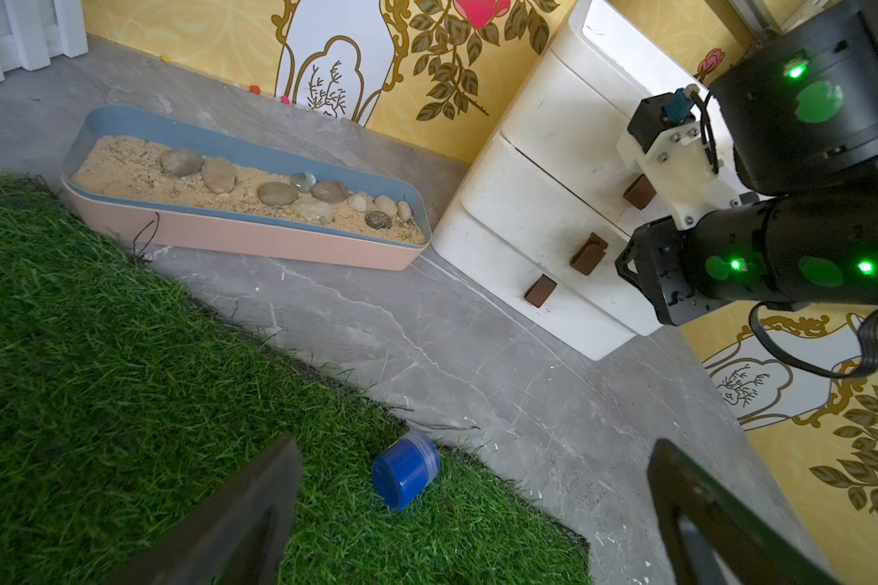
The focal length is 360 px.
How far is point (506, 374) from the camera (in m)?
0.369
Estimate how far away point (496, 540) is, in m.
0.254
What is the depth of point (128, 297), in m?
0.224
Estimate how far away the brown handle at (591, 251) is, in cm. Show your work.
Physical span ≈ 3.9 cm
Edges: (577, 270), (601, 239)
Span in pixels = √((601 - 577)² + (270 - 239)²) = 39 px
Distance from the camera = focal length · physical span / span in pixels = 360 · 3.9 / 39 = 36.0 cm
